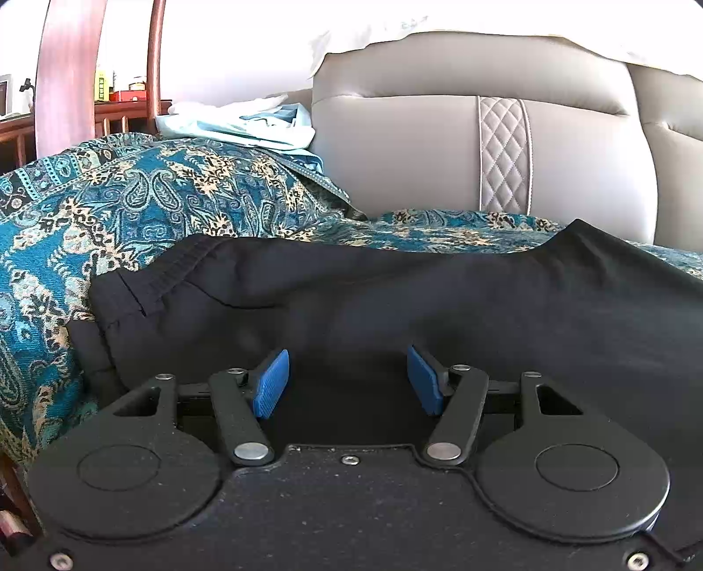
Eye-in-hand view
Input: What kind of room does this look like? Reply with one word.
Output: Bedroom
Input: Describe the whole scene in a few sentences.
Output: A dark piece of clothing lies on a blue-green paisley cover, with a gray padded backrest behind it. Some light blue and white cloth is bunched up near a wooden chair-like frame on the left. A black gripper with two blue-tipped fingers reaches in from the bottom.
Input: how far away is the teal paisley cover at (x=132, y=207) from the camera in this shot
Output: 25.7 centimetres
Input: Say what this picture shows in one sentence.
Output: A black garment with a gathered waistband is spread out in front of a black gripper with blue fingertips.
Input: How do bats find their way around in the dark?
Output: Many bats make high-pitched sounds and listen for the echoes.
